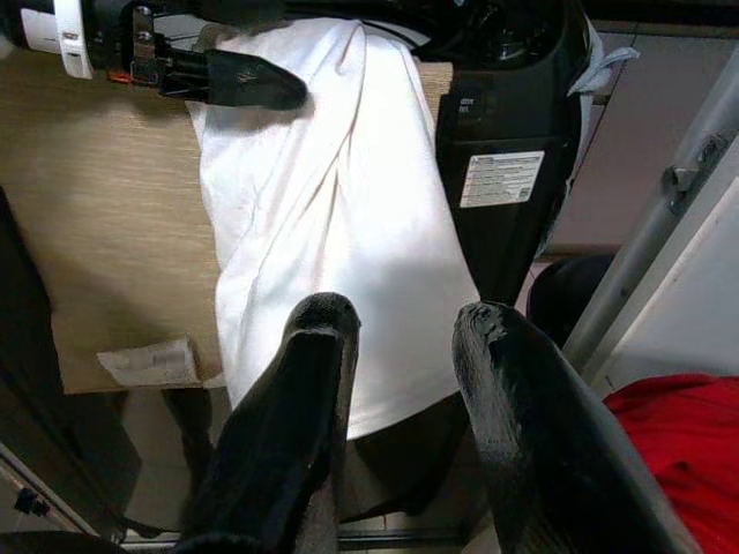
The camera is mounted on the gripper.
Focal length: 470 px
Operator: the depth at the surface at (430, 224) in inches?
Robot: 12.0
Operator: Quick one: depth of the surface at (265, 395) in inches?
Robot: 2.6
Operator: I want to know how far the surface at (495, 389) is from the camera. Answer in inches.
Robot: 2.8
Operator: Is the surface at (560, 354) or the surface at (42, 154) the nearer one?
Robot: surface at (560, 354)
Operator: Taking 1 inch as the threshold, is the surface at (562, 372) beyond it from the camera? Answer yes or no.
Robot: yes
